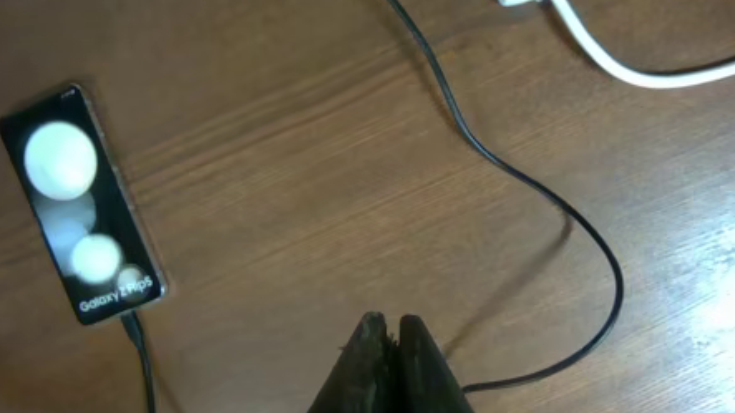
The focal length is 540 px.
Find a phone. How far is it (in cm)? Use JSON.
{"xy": [53, 133], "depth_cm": 38.5}
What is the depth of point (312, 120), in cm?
37.4
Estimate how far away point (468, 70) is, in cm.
36.3
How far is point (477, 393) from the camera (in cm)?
36.9
